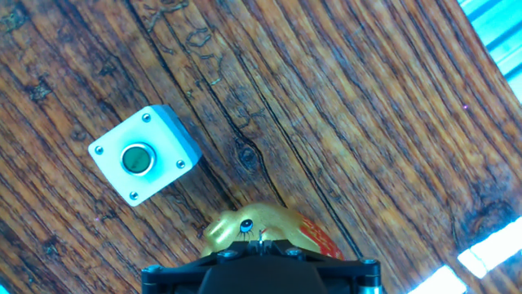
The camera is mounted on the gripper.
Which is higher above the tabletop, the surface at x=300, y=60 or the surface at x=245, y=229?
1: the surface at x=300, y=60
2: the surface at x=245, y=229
2
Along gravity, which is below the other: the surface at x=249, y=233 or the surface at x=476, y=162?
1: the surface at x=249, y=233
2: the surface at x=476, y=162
2
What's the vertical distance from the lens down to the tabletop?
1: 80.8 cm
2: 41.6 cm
2
